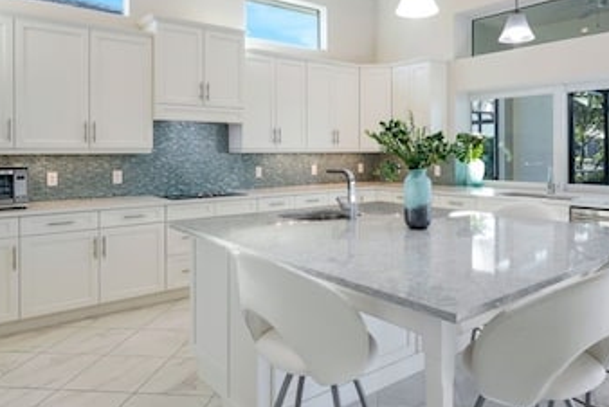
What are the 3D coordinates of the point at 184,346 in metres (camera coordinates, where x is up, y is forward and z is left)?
(-0.94, 3.33, 0.78)

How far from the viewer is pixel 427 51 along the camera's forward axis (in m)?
5.45

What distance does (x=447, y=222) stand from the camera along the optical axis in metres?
2.42

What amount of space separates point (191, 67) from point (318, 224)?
8.48ft

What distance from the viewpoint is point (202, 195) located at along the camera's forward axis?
462 centimetres

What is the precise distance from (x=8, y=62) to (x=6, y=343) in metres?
1.98

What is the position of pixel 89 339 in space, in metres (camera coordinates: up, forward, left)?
(-0.92, 3.50, 1.47)

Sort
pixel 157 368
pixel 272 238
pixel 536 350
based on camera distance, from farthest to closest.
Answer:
pixel 157 368
pixel 272 238
pixel 536 350

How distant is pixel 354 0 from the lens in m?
5.84

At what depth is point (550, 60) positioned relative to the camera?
429cm

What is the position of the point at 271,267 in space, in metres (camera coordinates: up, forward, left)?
(-0.19, 1.47, 0.09)

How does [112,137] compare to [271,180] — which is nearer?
[112,137]

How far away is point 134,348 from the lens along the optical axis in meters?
3.32

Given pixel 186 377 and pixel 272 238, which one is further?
pixel 186 377

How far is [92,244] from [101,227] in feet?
0.44

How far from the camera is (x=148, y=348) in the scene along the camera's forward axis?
3311 mm

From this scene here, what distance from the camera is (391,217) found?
2.64m

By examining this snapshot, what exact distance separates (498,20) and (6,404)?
208 inches

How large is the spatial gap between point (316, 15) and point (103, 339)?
4.19m

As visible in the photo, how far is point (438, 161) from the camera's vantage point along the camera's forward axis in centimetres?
217

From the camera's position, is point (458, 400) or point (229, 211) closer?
point (458, 400)

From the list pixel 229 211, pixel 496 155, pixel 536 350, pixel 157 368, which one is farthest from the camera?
pixel 496 155

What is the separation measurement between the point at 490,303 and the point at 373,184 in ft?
15.0
